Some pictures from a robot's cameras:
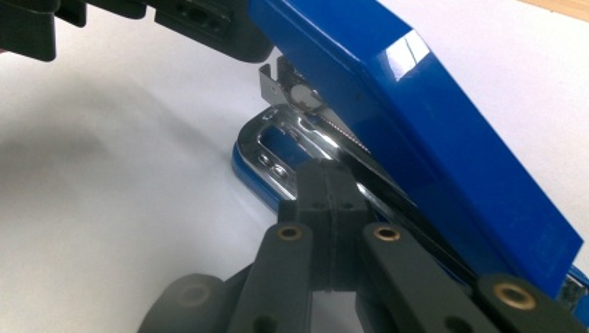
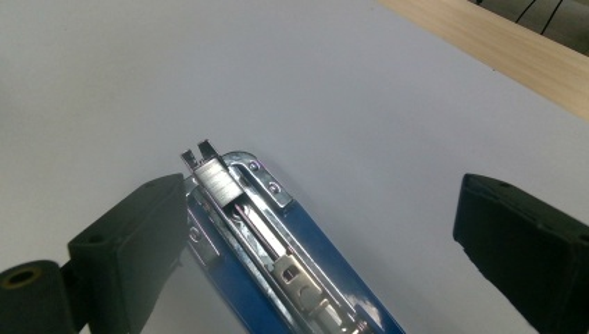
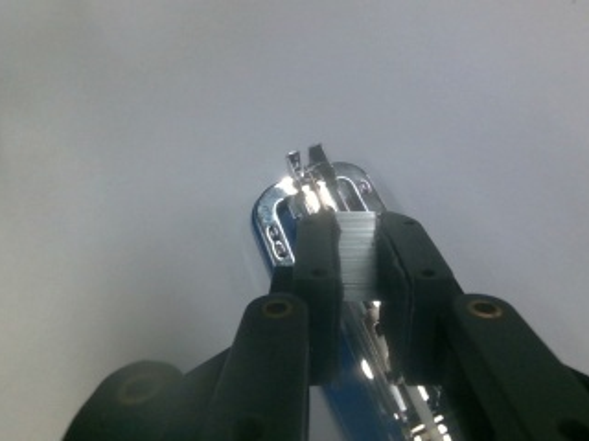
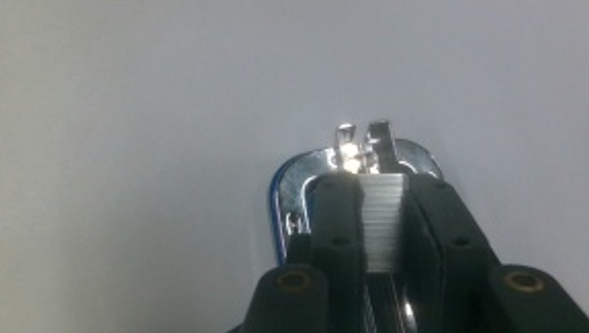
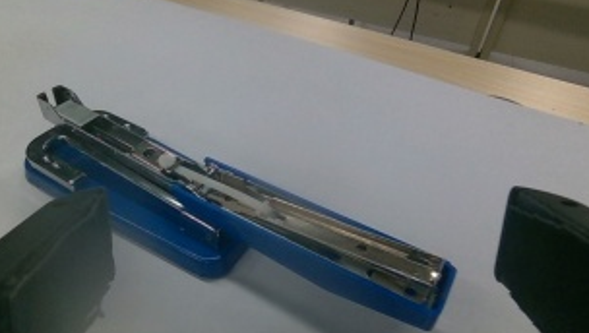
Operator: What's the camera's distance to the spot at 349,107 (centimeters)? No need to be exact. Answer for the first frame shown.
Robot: 8
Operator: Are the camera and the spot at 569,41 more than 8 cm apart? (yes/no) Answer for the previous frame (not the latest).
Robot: yes
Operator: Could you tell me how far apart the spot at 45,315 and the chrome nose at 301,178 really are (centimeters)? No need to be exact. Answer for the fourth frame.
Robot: 9
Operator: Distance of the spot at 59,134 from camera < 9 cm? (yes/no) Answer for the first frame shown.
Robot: no
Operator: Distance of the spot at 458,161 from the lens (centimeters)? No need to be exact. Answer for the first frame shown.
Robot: 7
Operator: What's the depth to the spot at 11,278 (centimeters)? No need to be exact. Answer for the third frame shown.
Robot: 18
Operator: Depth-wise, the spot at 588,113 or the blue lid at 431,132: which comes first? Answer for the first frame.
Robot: blue lid at 431,132
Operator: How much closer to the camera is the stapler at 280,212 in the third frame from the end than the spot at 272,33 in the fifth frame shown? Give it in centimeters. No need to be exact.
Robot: 20
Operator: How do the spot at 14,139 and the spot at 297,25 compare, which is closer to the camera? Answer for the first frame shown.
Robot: spot at 297,25
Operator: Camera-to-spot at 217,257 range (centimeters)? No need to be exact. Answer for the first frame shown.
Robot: 11
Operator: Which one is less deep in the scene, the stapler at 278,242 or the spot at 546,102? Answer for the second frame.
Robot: stapler at 278,242
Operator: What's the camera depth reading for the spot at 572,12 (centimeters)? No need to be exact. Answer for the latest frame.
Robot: 124
